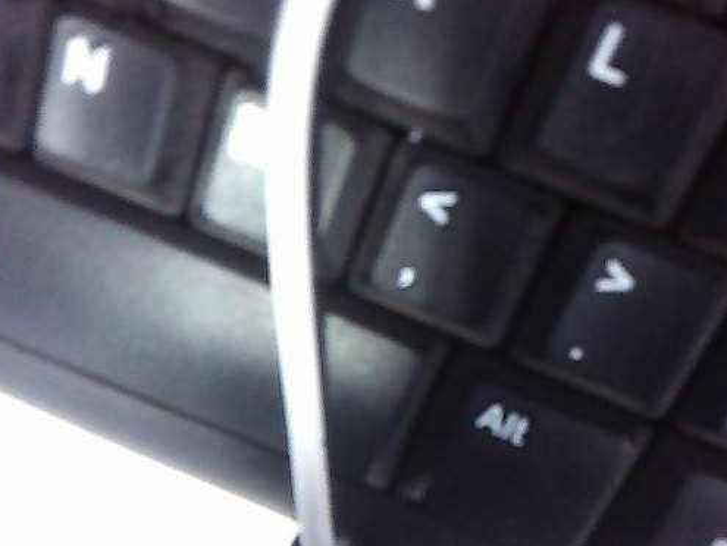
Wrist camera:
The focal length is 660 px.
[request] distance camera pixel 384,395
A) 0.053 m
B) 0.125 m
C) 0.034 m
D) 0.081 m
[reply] D)
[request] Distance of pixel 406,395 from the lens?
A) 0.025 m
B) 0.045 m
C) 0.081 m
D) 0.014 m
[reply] C)
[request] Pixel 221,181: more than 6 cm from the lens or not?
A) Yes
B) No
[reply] A)
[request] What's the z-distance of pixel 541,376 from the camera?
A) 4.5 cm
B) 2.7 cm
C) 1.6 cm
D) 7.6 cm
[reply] D)
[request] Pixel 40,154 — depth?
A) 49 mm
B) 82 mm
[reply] B)
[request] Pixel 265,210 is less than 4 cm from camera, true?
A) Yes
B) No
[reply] B)
